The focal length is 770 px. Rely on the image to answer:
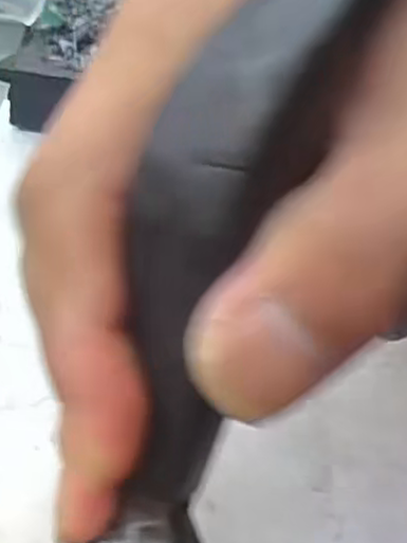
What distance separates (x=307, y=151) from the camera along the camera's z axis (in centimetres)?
12.6

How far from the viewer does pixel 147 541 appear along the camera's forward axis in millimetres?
138

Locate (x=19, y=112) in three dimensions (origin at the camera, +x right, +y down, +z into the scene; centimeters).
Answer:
(-8.7, -7.5, 36.1)

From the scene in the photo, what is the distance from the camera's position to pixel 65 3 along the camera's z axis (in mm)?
383

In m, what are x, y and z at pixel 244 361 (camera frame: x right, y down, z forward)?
(0.006, 0.013, 0.111)

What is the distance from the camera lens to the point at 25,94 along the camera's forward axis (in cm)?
35.3

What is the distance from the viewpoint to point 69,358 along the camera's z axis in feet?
0.406

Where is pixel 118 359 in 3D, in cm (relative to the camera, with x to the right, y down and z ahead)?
(-1.4, 1.4, 12.5)

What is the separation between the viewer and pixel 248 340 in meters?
0.111

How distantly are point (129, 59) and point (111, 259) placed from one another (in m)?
0.036

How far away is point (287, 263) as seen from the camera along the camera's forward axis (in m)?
0.113

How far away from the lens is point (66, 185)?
4.99 inches

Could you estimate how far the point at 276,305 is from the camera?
4.42 inches
